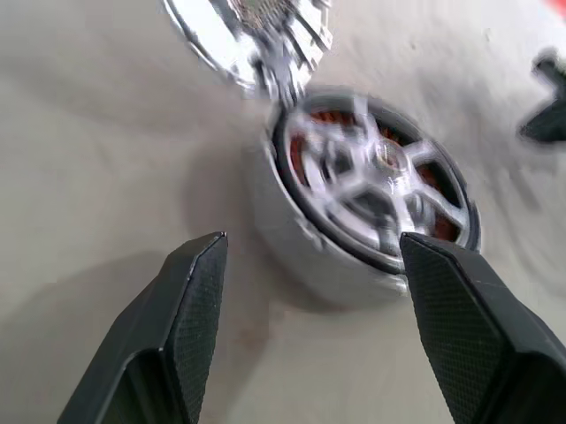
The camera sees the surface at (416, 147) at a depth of 14 cm.
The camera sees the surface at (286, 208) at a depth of 12 cm.
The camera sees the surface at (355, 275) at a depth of 11 cm.
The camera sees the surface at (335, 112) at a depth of 14 cm.
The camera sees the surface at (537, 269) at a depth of 20 cm.
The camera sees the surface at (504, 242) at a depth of 20 cm.
